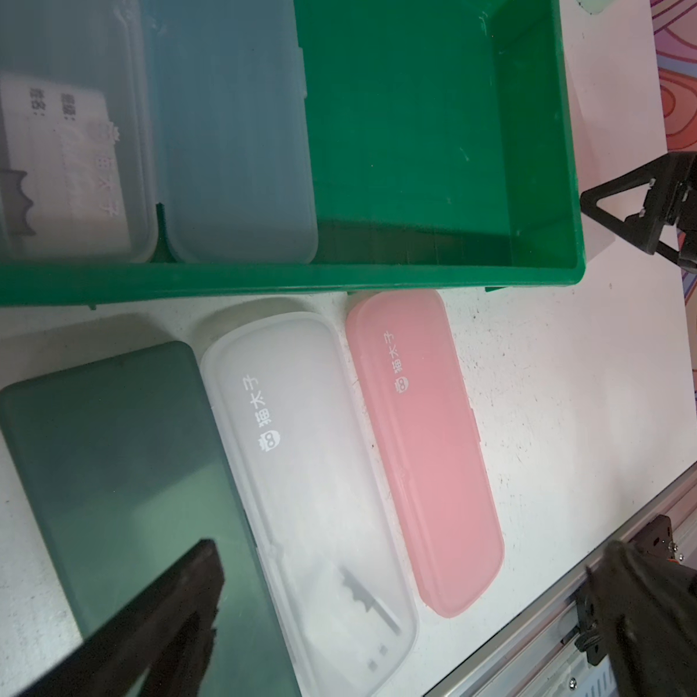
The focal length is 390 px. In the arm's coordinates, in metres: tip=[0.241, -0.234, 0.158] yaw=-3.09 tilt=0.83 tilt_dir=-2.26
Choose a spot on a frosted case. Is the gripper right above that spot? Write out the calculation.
Frosted case: pixel (275, 378)
Where the gripper would land: (257, 472)
Offset right in the picture ≈ 0.007 m
Offset up in the picture ≈ 0.045 m
Picture right, in the arm's axes = (cos(yaw), sin(yaw)) = (cos(-3.09), sin(-3.09)) = (-0.999, -0.052)
Picture up, in the arm's axes = (-sin(yaw), cos(yaw)) = (0.052, -0.999)
Move = offset right × picture right + offset up × picture up = 0.007 × (-0.999, -0.052) + 0.045 × (0.052, -0.999) = (-0.005, -0.045) m
Target = tip + move = (0.241, -0.234) + (-0.005, -0.045) = (0.236, -0.279) m
Distance to move = √((-0.005)² + (-0.045)²) = 0.045 m
Lined up (within 0.02 m)? 0.045 ≥ 0.02, so no
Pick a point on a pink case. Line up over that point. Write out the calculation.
Pink case: pixel (399, 332)
Where the gripper would land: (257, 472)
Offset right in the picture ≈ 0.086 m
Offset up in the picture ≈ 0.074 m
Picture right, in the arm's axes = (cos(yaw), sin(yaw)) = (cos(-3.09), sin(-3.09)) = (-0.999, -0.052)
Picture up, in the arm's axes = (-sin(yaw), cos(yaw)) = (0.052, -0.999)
Move = offset right × picture right + offset up × picture up = 0.086 × (-0.999, -0.052) + 0.074 × (0.052, -0.999) = (-0.082, -0.078) m
Target = tip + move = (0.241, -0.234) + (-0.082, -0.078) = (0.159, -0.312) m
Distance to move = √((-0.082)² + (-0.078)²) = 0.113 m
Lined up before the move (within 0.02 m)? 0.113 ≥ 0.02, so no
